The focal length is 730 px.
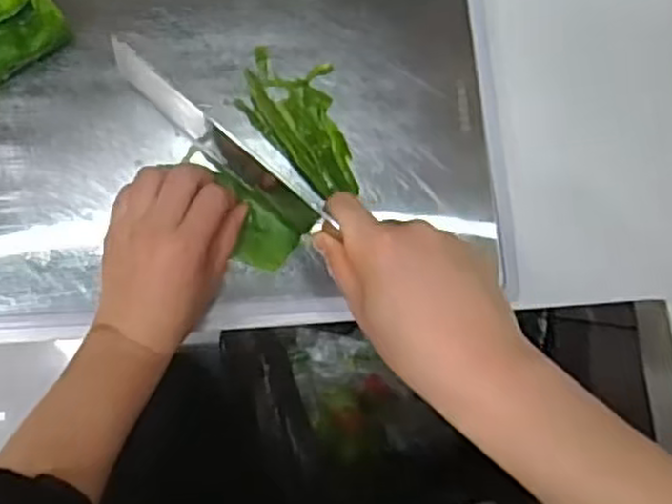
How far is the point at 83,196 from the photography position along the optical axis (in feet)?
1.63

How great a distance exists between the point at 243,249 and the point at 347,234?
131 millimetres

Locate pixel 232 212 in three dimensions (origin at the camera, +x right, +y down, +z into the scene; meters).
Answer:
(-0.070, -0.026, 0.484)

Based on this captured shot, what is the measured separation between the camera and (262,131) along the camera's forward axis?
1.670 ft

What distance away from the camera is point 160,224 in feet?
1.46

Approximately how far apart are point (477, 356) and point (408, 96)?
0.744 ft

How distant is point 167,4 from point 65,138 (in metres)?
0.12

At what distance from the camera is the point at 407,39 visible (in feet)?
1.76

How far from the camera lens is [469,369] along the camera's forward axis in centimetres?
37.2

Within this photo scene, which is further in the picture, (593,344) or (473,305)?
(593,344)

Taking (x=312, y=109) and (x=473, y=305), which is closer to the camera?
(x=473, y=305)

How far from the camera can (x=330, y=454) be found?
0.70m

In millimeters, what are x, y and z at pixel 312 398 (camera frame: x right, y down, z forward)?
(-28, 131, 711)

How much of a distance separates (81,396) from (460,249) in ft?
0.71

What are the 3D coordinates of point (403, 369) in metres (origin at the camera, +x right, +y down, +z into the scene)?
(0.029, 0.055, 0.387)

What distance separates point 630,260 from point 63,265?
403mm

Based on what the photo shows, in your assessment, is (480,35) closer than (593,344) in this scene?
Yes

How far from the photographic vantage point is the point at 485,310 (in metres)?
0.38

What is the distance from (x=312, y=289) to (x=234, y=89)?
0.15m

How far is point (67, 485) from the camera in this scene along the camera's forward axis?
368mm

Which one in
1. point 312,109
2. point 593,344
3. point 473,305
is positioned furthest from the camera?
point 593,344

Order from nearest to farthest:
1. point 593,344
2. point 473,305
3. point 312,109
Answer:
1. point 473,305
2. point 312,109
3. point 593,344

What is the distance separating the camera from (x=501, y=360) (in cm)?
37.1
